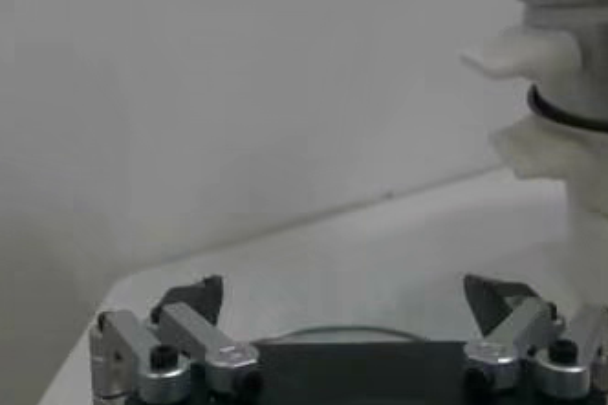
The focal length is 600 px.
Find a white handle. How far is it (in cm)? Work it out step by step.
Pixel: (530, 54)
Edge pixels: (479, 50), (581, 58)
Apparent span = √((581 − 479)² + (58 − 50)²) = 102 px
True span ≈ 5.7 cm
Distance from the camera = focal length × true span / apparent span = 600 × 5.7 / 102 = 33.5 cm
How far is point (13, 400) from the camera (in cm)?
76.1
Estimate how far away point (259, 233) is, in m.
0.711
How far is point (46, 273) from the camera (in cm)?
71.9
